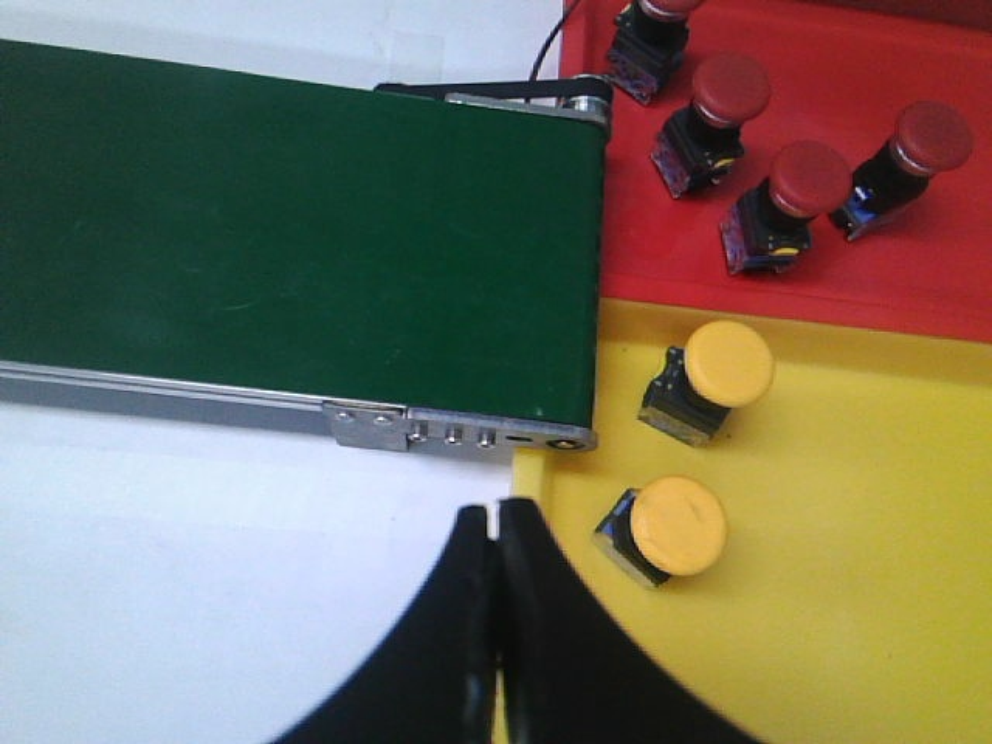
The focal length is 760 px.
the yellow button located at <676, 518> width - 4 centimetres.
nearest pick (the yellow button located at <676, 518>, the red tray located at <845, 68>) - The yellow button.
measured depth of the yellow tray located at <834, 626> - 36 centimetres.
